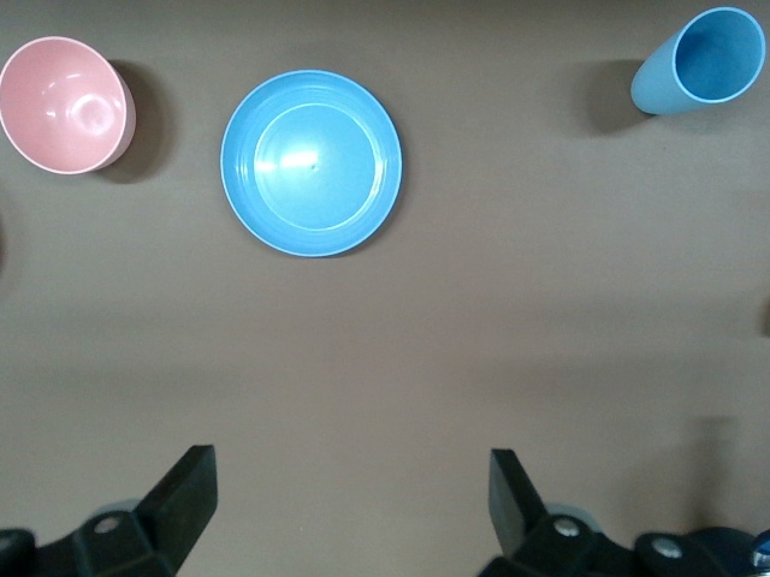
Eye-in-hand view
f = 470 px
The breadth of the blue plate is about 19.7 centimeters.
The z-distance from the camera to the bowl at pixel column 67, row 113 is 51.3 centimeters.
